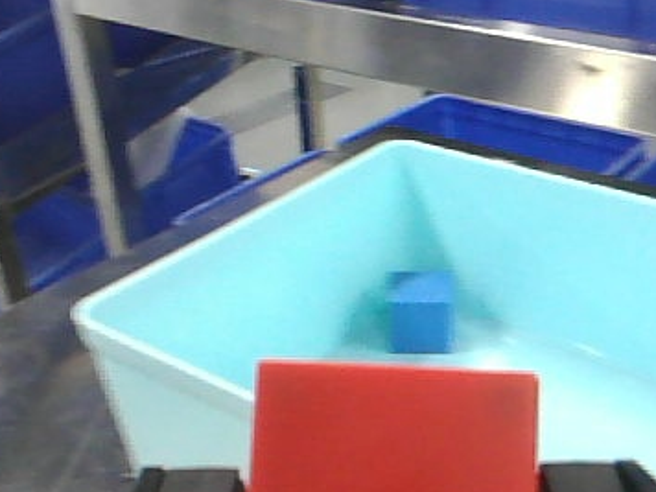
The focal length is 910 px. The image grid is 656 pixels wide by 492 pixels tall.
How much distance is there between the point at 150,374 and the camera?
0.363m

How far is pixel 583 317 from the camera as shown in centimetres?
48.7

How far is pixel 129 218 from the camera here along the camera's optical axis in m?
1.166

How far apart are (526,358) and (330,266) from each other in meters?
0.117

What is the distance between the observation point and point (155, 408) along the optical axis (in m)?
0.376

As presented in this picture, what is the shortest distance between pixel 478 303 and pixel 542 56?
267 mm

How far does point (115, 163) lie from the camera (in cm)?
112.7

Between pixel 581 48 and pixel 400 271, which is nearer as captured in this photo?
pixel 400 271

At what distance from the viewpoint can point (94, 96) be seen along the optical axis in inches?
42.74

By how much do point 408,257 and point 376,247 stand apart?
0.028 metres

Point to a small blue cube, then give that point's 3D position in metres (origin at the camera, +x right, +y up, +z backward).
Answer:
(421,310), at (0.050, -0.035, -0.485)

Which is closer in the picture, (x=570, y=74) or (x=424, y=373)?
(x=424, y=373)

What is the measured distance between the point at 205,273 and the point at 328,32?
1.505 feet

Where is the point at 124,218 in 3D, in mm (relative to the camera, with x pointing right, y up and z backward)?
(-254, 34, -1160)

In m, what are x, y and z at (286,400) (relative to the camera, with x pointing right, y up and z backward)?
(-0.005, -0.019, -0.110)

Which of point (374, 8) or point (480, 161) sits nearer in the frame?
point (480, 161)

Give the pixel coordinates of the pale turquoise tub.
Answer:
(164, 349)

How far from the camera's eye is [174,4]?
0.948m

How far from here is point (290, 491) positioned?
10.8cm
